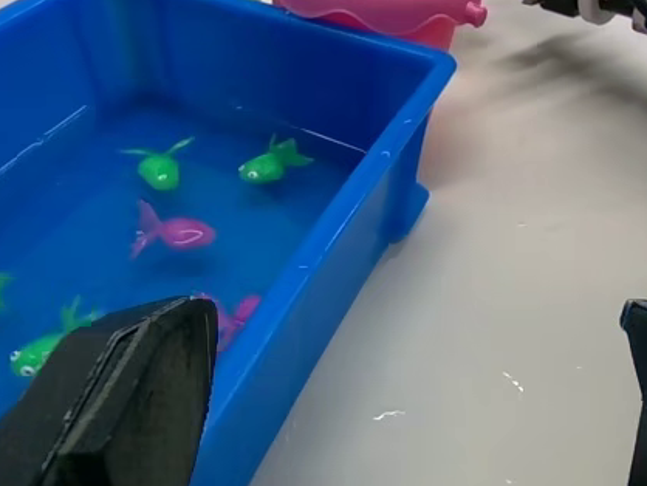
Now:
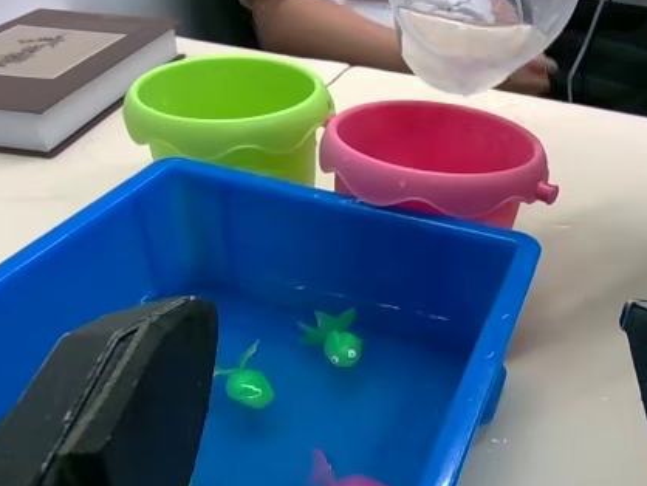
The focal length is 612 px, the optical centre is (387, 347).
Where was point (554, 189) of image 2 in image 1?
[483, 11]
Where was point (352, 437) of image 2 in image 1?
[272, 240]
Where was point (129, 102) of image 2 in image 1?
out of view
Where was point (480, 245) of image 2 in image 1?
[403, 62]
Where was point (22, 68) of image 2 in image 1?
out of view
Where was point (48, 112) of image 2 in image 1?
out of view
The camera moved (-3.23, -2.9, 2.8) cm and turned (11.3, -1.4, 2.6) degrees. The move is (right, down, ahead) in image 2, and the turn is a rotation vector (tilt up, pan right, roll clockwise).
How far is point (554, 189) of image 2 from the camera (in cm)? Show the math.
Match in image 1: (483, 11)
Lens distortion: small
Corrected for the turn = (483, 11) rotated by (-11.3, 1.4, -2.6) degrees = (478, 150)
Shift in x = 478 − 554 = -76 px
Pixels from centre = 478 − 387 = 91 px
Depth = (focal length × move right − pixels from centre × move ahead) / shift = (612 × (-3.23) − 91 × 2.8) / (-76) = (-1976.76 − 254.8) / (-76) = -2231.56 / (-76) = 29.4 cm
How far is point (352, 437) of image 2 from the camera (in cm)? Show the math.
Match in image 1: (272, 240)
Lens distortion: small
Corrected for the turn = (272, 240) rotated by (-11.3, 1.4, -2.6) degrees = (287, 367)
Shift in y = 367 − 437 = -70 px
Pixels from centre = 367 − 347 = 20 px
Depth = (focal length × move down − pixels from centre × move ahead) / shift = (612 × (-2.9) − 20 × 2.8) / (-70) = (-1774.8 − 56) / (-70) = -1830.8 / (-70) = 26.2 cm
